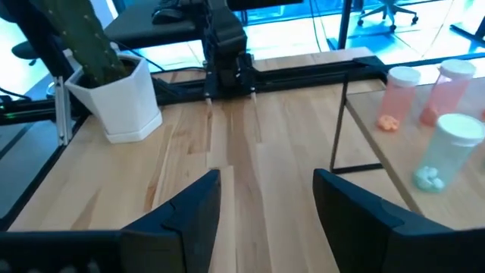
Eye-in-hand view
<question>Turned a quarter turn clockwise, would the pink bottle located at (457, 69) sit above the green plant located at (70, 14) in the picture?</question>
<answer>no</answer>
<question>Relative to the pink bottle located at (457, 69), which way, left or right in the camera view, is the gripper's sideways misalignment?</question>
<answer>left</answer>
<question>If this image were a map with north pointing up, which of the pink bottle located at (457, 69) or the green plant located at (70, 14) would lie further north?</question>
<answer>the green plant</answer>
